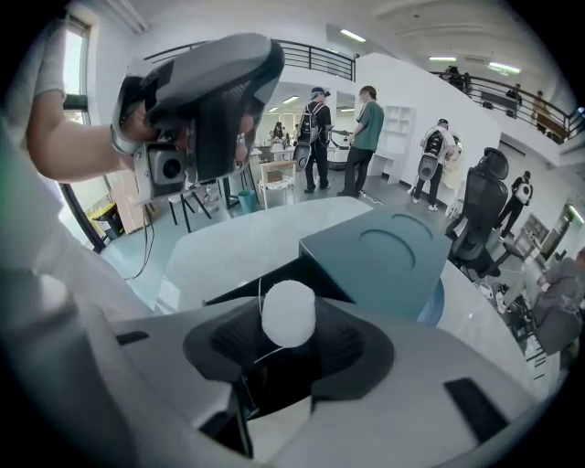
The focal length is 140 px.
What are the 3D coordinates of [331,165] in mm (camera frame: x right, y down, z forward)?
(1156, -1861, 3631)

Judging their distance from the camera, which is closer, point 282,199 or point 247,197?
point 247,197

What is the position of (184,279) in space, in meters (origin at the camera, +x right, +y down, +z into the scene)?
(-0.226, 0.102, 0.242)

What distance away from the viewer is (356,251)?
156mm

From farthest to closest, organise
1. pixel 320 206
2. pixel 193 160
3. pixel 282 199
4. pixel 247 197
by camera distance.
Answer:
pixel 282 199
pixel 247 197
pixel 320 206
pixel 193 160

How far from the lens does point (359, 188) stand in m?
2.376

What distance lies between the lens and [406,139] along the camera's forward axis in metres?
2.481

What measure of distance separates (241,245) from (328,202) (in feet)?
1.079

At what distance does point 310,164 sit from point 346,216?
2.189 meters

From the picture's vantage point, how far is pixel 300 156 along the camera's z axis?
1.889 m

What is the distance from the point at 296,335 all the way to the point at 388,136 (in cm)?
476.8

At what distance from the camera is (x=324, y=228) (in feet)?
1.205

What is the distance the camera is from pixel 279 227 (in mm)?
373

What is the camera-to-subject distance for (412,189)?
2.609 metres

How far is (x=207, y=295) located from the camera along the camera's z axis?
0.219 meters

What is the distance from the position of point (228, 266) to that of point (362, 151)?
242.4 centimetres

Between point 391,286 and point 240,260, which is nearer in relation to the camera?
point 391,286
